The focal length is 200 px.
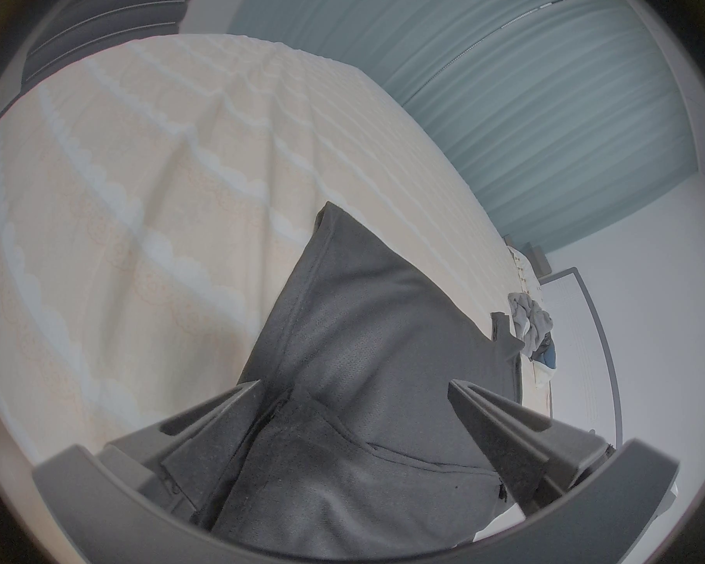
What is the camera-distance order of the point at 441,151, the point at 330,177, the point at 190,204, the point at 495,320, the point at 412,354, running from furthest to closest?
the point at 441,151 → the point at 495,320 → the point at 330,177 → the point at 412,354 → the point at 190,204

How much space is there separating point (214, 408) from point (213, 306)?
2.33 inches

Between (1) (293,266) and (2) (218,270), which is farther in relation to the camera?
(1) (293,266)

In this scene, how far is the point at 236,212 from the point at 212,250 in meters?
0.04

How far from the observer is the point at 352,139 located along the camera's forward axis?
11.14 inches

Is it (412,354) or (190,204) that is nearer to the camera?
(190,204)

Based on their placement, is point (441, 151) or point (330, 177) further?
point (441, 151)

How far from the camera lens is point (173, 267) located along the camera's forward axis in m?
0.09

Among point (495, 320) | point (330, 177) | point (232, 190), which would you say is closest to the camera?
point (232, 190)

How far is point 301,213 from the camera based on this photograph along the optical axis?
162mm

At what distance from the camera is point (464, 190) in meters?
0.83

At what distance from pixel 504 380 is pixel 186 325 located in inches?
20.34

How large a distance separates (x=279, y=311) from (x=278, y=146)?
0.548 feet

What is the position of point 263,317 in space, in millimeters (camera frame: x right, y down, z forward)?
(-54, 21, 113)

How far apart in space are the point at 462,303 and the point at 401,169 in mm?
278

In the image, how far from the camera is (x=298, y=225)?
0.508ft

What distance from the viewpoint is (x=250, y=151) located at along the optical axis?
0.487ft

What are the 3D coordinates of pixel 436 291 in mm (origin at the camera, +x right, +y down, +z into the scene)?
(109, 12, 247)

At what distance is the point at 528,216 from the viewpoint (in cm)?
124.8

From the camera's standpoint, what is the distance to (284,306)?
12.1 centimetres

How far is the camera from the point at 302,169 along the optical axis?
18.1 centimetres

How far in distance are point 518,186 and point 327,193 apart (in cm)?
166.3

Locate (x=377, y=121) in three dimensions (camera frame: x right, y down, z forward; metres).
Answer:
(0.061, -0.404, 0.422)
